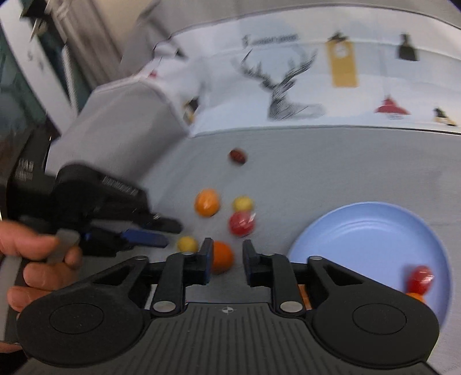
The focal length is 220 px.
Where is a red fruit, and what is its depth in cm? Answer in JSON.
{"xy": [242, 220], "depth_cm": 26.4}
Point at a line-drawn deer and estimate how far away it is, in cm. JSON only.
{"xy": [281, 110], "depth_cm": 43.3}
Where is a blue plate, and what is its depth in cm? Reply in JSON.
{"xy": [378, 240], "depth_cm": 20.1}
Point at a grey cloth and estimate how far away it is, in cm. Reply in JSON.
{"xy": [164, 18], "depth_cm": 41.7}
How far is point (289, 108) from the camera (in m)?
0.427
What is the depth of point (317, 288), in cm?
7.4
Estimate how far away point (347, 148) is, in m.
0.311
